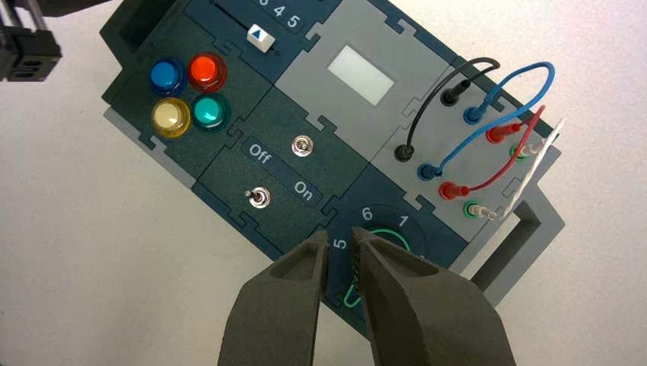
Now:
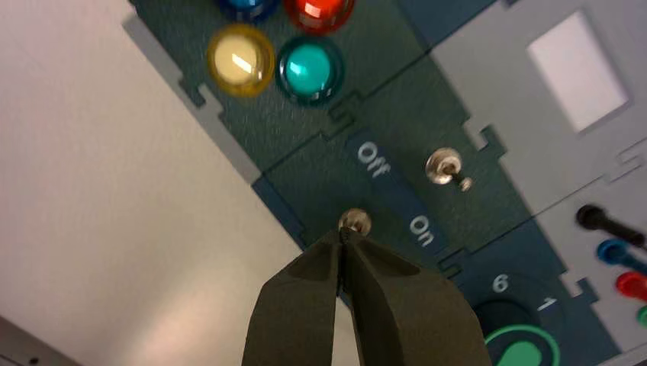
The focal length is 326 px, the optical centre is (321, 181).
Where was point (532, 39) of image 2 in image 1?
[327, 64]
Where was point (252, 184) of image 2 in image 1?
[190, 188]
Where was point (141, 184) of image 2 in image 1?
[131, 233]
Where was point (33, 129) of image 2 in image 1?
[53, 212]
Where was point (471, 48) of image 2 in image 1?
[296, 77]
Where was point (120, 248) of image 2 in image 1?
[121, 290]
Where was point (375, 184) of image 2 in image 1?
[265, 168]
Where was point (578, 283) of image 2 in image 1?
[417, 199]
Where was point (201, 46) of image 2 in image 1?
[148, 115]
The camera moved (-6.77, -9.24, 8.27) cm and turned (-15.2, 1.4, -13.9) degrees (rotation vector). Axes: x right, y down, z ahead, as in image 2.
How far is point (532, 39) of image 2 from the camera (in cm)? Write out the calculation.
Same point in image 1: (327, 64)
Lens distortion: small
Without the rotation = (327, 64) rotated by (15.2, -1.4, 13.9) degrees = (363, -41)
Disparity in x = 363 - 532 = -169 px
Pixels from centre = 363 - 321 = 42 px
Depth = (focal length * move right - pixels from centre * move ahead) / disparity = (326 * (-6.77) - 42 * 8.27) / (-169) = (-2207.02 - 347.34) / (-169) = -2554.36 / (-169) = 15.1 cm
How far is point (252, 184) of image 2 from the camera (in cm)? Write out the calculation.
Same point in image 1: (190, 188)
Lens distortion: small
Without the rotation = (190, 188) rotated by (15.2, -1.4, 13.9) degrees = (188, 65)
Disparity in y = 65 - 184 = -119 px
Pixels from centre = 65 - 181 = -116 px
Depth = (focal length * move down - pixels from centre * move ahead) / disparity = (326 * (-9.24) - (-116) * 8.27) / (-119) = (-3012.24 - (-959.32)) / (-119) = -2052.92 / (-119) = 17.3 cm
